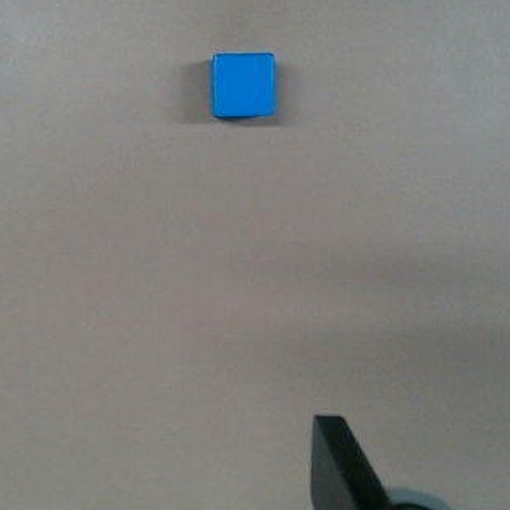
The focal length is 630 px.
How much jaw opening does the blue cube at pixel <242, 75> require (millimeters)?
Maybe 50 millimetres.

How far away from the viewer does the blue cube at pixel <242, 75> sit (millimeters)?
That's 501 millimetres.

